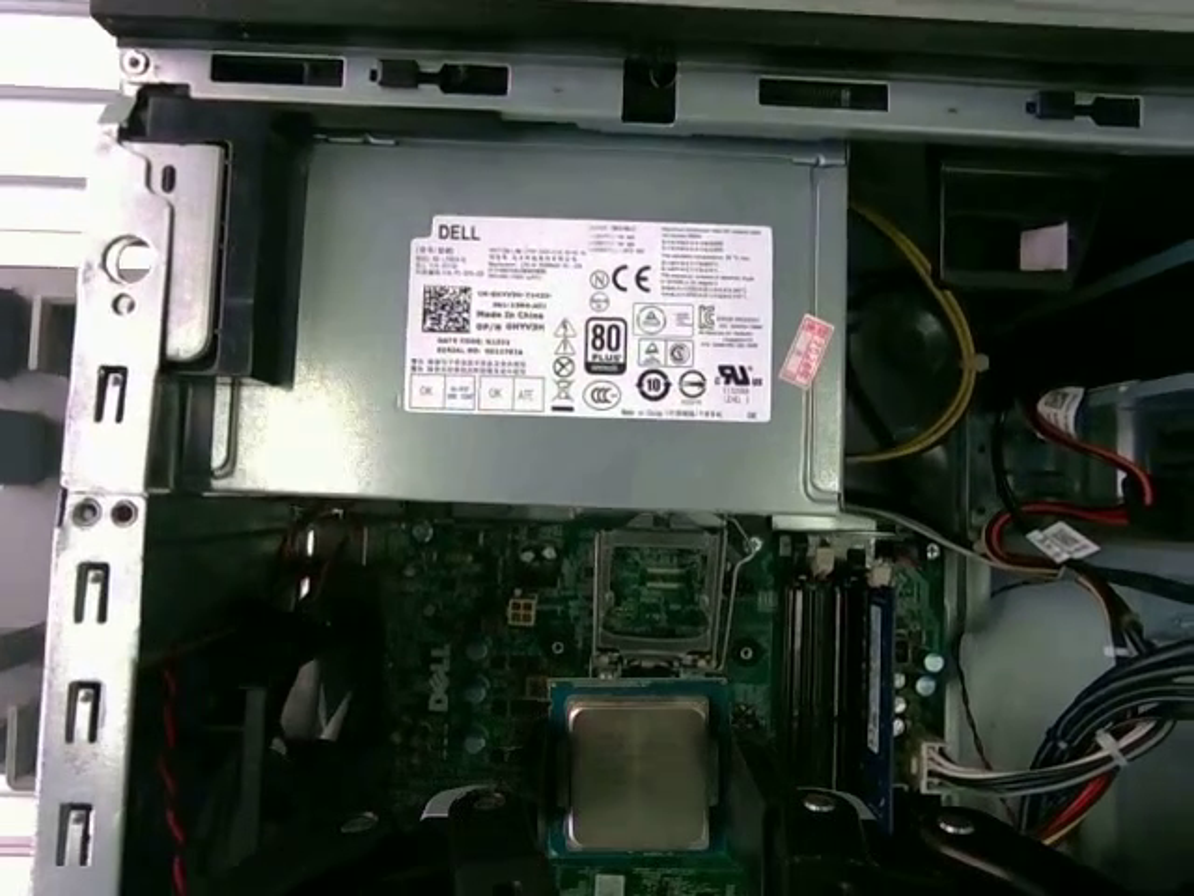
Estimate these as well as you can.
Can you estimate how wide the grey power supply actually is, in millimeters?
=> The grey power supply measures 78 mm across.
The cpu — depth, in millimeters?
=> Looking through the camera, the cpu is about 152 mm away.
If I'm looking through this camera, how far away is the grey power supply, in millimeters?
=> Looking through the camera, the grey power supply is about 157 mm away.
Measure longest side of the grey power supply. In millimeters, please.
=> The true length of the grey power supply, not its pixel size, is 116 mm.
